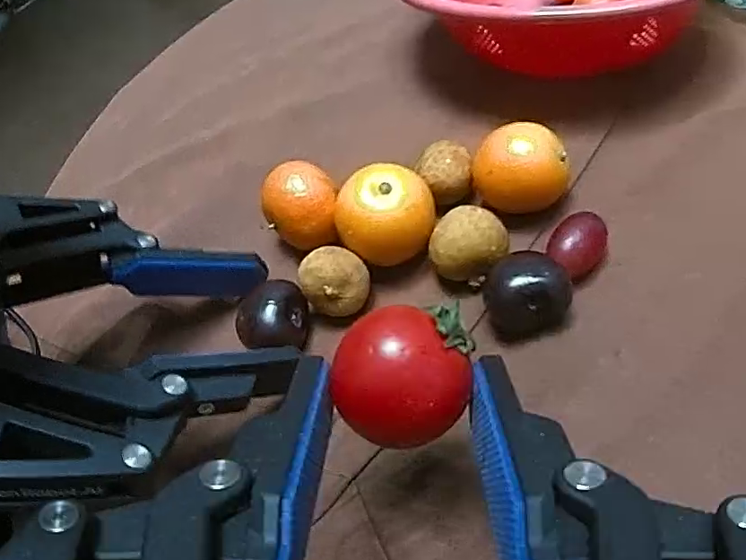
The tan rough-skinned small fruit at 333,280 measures 2.5 centimeters across.
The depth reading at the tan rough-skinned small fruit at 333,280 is 18.9 centimeters.
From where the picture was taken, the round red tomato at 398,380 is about 10.6 centimeters away.
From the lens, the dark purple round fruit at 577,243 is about 18.2 centimeters away.
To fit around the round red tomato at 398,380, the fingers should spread 3.0 centimeters.
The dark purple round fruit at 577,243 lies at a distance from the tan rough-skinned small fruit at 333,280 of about 8.5 centimeters.
